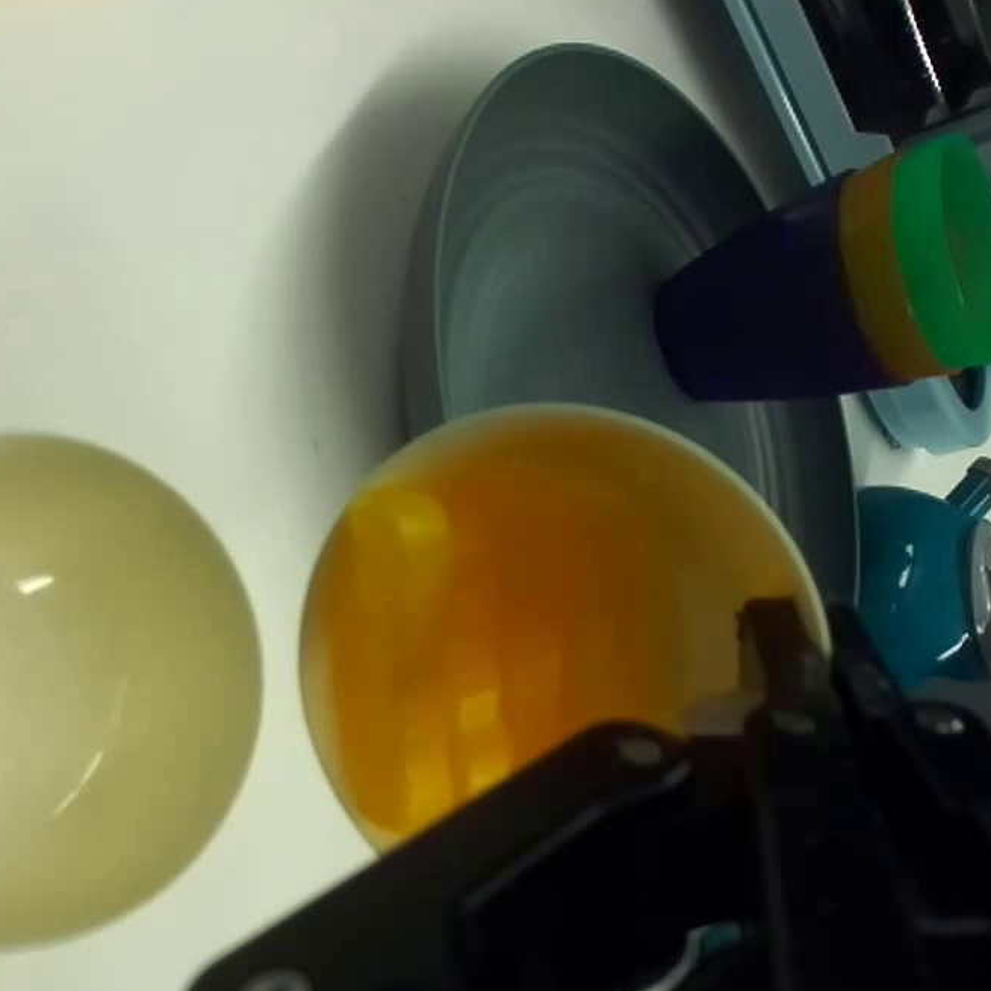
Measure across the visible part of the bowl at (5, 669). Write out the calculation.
Actual size ≈ 8.0 cm
Edges: (3, 436), (3, 944)
Size in the image = 944 − 436 = 508 px
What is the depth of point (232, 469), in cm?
26.0
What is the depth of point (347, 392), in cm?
29.3
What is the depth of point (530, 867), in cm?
10.2
